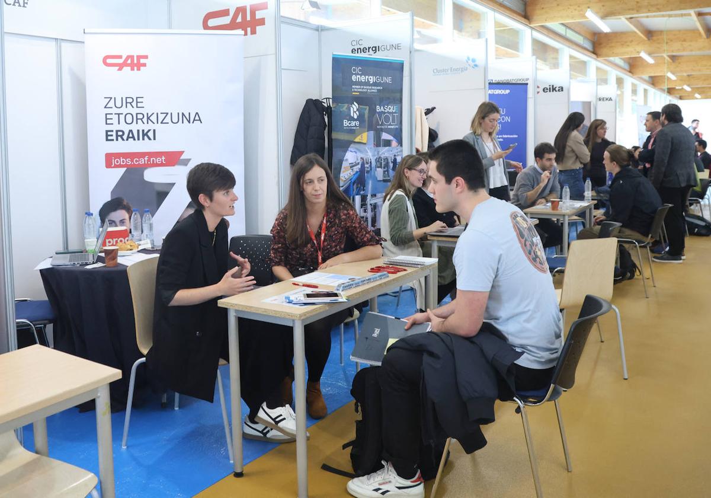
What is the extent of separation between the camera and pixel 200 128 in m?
4.14

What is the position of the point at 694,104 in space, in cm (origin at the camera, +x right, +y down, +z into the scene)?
(1161, -495, 2222)

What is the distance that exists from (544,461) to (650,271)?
429 cm

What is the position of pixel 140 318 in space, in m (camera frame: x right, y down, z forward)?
(-0.88, 0.29, 2.66)

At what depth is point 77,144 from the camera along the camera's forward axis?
416 cm

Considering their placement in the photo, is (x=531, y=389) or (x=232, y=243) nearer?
(x=531, y=389)

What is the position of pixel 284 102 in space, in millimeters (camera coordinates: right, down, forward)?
(-569, -1164, 5164)

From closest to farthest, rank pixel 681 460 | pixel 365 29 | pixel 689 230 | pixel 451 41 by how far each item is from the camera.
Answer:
pixel 681 460 → pixel 365 29 → pixel 451 41 → pixel 689 230

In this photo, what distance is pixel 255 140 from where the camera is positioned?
14.9 ft

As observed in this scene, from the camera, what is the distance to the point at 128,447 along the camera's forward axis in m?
2.71

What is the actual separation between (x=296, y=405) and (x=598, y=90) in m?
10.9

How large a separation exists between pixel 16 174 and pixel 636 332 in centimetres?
405

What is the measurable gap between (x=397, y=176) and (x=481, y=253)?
218 centimetres

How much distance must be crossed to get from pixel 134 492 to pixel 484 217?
157 cm

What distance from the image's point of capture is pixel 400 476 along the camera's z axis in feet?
7.32

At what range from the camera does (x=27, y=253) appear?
396 cm

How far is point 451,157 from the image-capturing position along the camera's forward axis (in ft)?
7.11

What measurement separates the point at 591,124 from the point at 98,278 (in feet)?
21.2

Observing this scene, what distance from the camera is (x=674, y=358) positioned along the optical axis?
3.77 metres

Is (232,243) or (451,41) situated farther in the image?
(451,41)

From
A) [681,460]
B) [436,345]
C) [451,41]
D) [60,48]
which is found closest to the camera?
[436,345]

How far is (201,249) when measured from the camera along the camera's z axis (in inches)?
105
